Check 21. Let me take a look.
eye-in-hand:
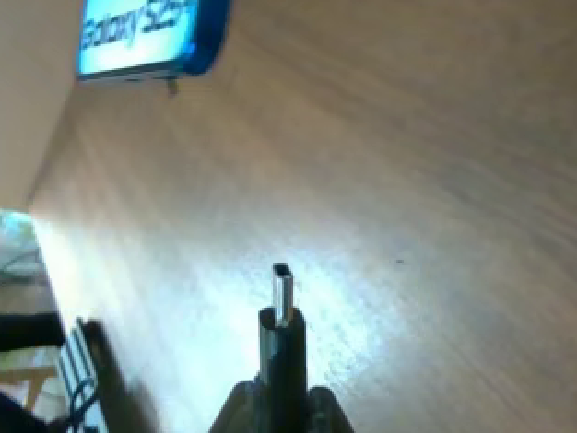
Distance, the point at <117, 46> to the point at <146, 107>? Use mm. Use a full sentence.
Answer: Taking depth into account, the point at <117, 46> and the point at <146, 107> are 500 mm apart.
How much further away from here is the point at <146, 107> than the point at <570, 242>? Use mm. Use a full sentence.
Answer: Subtracting the depth of the point at <570, 242> from that of the point at <146, 107> gives 370 mm.
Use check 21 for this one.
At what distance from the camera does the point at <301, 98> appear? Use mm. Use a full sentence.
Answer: The estimated depth of the point at <301, 98> from the camera is 428 mm.
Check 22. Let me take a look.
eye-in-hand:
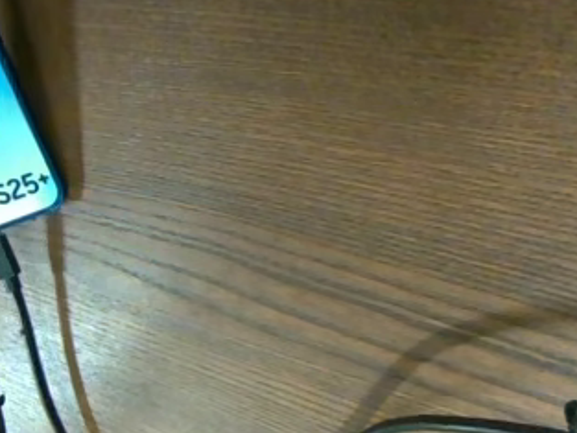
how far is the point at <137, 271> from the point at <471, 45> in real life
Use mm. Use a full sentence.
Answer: The estimated distance from the point at <137, 271> to the point at <471, 45> is 154 mm.
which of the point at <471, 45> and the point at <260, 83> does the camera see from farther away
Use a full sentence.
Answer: Of the point at <471, 45> and the point at <260, 83>, the one with the larger depth is the point at <260, 83>.
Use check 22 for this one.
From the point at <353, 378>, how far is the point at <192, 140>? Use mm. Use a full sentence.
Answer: The Euclidean distance from the point at <353, 378> to the point at <192, 140> measures 103 mm.
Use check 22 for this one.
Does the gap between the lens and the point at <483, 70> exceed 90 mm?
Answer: Yes
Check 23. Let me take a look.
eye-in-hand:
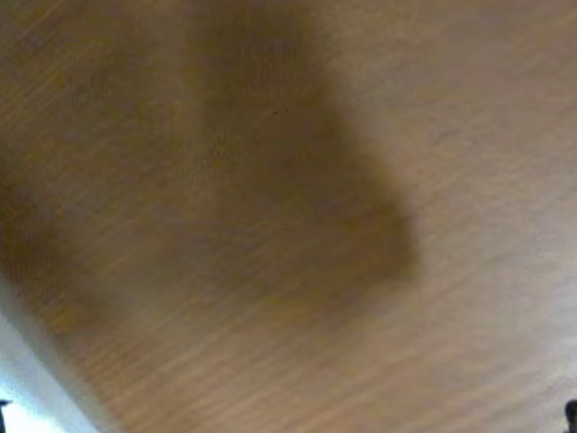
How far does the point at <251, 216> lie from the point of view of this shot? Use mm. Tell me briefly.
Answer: The point at <251, 216> sits 136 mm from the camera.
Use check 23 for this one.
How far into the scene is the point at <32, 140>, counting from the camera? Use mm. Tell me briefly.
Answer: The point at <32, 140> sits 138 mm from the camera.
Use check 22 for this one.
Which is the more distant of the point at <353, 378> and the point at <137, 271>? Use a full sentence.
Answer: Of the point at <353, 378> and the point at <137, 271>, the one sitting further away is the point at <137, 271>.
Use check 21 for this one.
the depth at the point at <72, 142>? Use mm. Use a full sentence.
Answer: Looking through the camera, the point at <72, 142> is about 789 mm away.
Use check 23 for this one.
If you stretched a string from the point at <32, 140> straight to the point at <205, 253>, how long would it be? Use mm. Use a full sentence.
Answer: Between the point at <32, 140> and the point at <205, 253>, the distance is 48 mm.
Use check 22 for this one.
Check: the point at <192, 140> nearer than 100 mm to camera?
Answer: No
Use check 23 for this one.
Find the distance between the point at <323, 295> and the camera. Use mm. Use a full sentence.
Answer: Looking through the camera, the point at <323, 295> is about 138 mm away.
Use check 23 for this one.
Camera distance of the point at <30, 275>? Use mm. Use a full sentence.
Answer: The z-distance from the camera to the point at <30, 275> is 145 mm.
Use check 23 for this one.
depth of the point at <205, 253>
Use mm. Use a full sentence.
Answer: From where the picture was taken, the point at <205, 253> is about 139 mm away.
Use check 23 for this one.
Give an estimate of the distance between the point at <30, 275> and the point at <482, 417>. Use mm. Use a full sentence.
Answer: In the real scene, the point at <30, 275> and the point at <482, 417> are separated by 112 mm, point to point.
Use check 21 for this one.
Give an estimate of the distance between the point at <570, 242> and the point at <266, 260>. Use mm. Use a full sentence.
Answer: The 3D distance between the point at <570, 242> and the point at <266, 260> comes to 214 mm.
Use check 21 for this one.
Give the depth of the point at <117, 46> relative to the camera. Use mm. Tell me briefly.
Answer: The scene depth at the point at <117, 46> is 147 mm.
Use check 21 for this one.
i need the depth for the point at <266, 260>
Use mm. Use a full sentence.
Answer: Relative to the camera, the point at <266, 260> sits at a depth of 422 mm.
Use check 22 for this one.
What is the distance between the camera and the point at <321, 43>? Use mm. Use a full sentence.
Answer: Relative to the camera, the point at <321, 43> sits at a depth of 195 mm.
